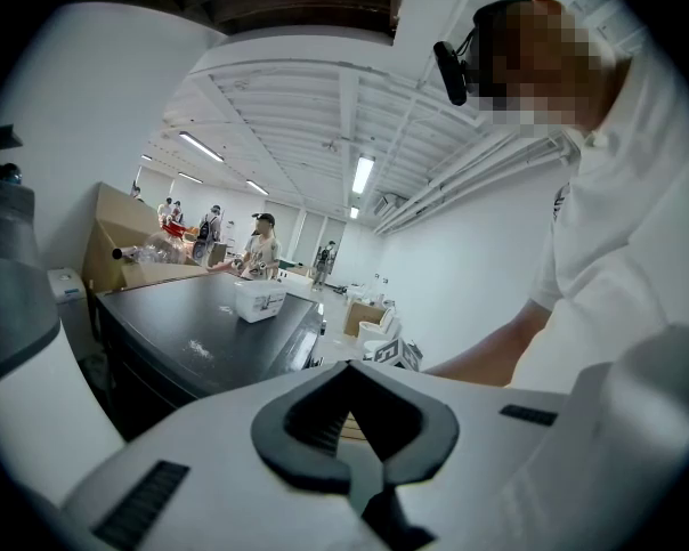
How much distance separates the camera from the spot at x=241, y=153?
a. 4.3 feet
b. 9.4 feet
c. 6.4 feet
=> b
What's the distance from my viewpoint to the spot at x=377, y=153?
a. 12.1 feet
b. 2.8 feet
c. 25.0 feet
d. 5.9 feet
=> d
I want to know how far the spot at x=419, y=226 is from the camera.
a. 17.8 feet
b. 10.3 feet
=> b
